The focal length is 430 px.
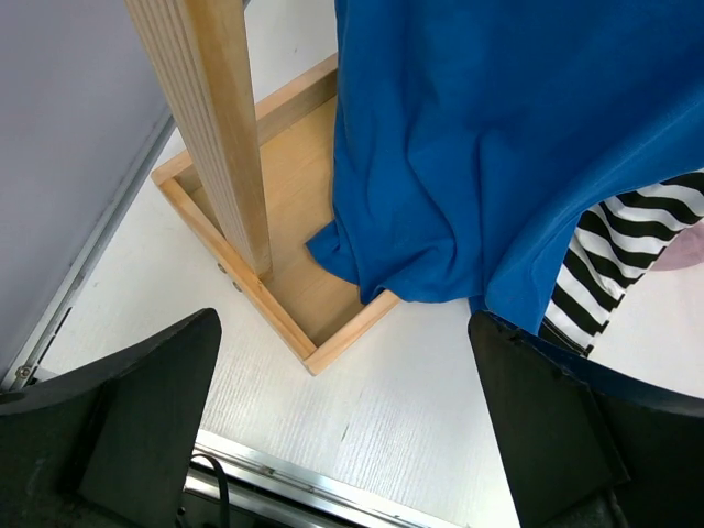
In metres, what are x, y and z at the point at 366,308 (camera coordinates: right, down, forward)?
(0.012, 0.036, 0.385)

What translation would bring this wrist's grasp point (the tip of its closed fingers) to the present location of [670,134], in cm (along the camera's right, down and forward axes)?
(18.7, -9.7, 9.8)

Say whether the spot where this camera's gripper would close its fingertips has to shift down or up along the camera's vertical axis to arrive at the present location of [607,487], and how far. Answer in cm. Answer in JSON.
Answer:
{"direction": "down", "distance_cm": 1.8}

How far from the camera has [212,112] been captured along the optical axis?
13.9 centimetres

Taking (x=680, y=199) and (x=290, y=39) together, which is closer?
(x=680, y=199)

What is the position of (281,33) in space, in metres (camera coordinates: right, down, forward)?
(-0.088, -0.283, 0.514)

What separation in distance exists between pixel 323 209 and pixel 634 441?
1.336 ft

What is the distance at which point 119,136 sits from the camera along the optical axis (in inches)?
17.64

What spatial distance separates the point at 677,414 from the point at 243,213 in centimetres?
20.1

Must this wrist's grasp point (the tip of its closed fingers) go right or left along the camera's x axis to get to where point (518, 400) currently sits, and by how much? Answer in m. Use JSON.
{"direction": "right", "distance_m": 0.044}

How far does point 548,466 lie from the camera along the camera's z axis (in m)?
0.09

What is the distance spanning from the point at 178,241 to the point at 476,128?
1.015 ft

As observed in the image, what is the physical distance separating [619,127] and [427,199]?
178 millimetres

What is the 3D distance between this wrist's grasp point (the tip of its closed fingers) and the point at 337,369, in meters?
0.28

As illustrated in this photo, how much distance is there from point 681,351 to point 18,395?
22.79 inches

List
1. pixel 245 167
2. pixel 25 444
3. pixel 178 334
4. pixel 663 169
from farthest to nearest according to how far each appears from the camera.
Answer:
pixel 663 169, pixel 245 167, pixel 178 334, pixel 25 444

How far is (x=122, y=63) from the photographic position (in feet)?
1.35

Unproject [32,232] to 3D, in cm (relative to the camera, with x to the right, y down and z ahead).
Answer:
(-28.9, -3.2, 38.1)

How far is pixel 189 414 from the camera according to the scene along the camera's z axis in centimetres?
12.1

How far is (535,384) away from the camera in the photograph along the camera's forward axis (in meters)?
0.10

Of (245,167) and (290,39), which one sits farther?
(290,39)

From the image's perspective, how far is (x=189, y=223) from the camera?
0.39 m

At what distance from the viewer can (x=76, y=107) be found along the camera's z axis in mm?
379

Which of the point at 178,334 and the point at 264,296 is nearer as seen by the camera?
the point at 178,334

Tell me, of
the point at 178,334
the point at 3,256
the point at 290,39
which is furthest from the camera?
the point at 290,39

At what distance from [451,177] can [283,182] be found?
0.18 metres

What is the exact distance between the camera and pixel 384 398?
1.368 feet
